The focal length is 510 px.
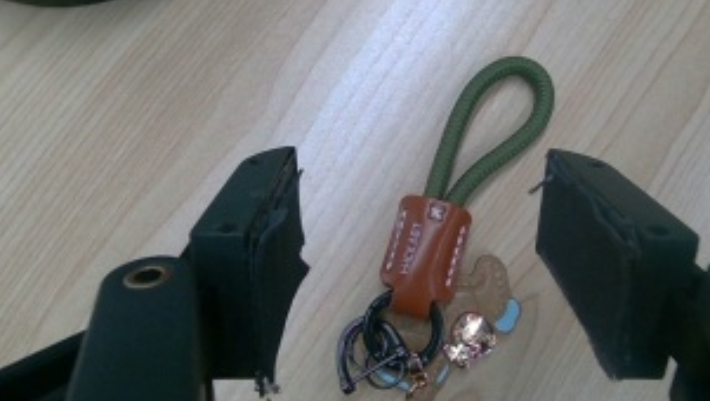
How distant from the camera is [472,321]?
6.97 inches

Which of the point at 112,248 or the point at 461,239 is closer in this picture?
the point at 461,239

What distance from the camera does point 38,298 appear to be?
0.654 feet

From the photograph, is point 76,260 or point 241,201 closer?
point 241,201

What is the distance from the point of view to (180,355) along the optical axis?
62 mm

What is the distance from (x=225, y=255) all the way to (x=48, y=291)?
0.511ft

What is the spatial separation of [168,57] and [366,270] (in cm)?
11.5

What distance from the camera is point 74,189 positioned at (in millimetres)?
204

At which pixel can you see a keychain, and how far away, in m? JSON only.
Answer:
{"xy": [430, 251], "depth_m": 0.174}

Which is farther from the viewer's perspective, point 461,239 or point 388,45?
point 388,45

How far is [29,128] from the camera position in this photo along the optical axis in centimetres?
20.8

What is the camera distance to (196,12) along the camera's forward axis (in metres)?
0.21

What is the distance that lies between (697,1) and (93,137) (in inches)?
9.52

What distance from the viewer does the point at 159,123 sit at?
0.669 ft

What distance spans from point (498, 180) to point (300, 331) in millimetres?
92

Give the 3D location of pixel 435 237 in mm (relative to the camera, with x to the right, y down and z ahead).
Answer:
(28, 13, 174)

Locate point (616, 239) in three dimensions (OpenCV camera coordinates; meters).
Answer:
(0.042, 0.006, 0.080)

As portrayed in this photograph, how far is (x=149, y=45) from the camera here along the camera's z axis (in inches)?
8.20
